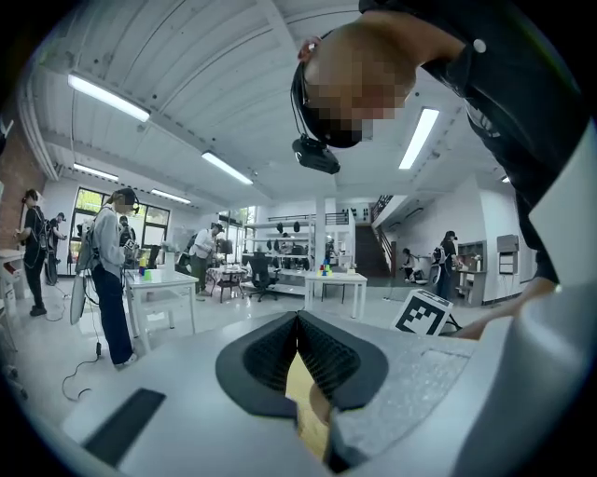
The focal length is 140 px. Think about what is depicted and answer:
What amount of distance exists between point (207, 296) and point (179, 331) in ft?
5.00

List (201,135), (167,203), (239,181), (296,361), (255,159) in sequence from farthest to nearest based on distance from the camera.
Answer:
(167,203) > (239,181) > (255,159) > (201,135) > (296,361)

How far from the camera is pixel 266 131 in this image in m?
1.87

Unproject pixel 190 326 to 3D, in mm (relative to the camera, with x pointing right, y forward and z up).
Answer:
(-1467, 1501, -1193)

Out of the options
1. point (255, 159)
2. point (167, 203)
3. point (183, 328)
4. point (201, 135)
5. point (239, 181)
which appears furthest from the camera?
point (167, 203)

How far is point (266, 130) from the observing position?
1843mm

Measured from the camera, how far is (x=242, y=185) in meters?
3.65

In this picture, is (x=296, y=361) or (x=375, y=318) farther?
(x=375, y=318)

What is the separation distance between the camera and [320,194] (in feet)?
12.21

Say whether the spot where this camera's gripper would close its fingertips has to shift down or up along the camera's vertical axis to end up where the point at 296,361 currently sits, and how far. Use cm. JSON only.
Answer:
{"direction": "down", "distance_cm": 32.5}

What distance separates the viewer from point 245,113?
148.5cm

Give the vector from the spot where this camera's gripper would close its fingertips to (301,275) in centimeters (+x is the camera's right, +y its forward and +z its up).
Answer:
(10.7, 299.1, -72.3)

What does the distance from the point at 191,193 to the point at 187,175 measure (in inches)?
29.98

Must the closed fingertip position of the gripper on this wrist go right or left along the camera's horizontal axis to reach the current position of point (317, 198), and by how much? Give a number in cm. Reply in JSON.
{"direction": "right", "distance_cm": 56.7}

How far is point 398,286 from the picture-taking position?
304.8 cm

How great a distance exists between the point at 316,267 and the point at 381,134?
3113 mm

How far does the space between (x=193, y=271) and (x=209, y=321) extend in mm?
1395

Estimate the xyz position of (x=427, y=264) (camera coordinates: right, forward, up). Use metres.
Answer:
(3.937, 3.306, -0.703)

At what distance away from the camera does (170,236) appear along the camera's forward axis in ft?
13.63

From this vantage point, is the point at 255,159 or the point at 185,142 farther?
the point at 255,159

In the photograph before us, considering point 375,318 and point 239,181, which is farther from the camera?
point 239,181

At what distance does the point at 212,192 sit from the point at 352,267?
4494mm

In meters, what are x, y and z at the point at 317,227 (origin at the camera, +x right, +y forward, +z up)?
(0.552, 3.668, 0.344)

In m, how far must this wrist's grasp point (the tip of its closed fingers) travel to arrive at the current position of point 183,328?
2.30

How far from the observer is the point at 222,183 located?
350.4cm

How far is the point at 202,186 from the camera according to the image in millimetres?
3570

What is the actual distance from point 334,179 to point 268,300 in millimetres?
3072
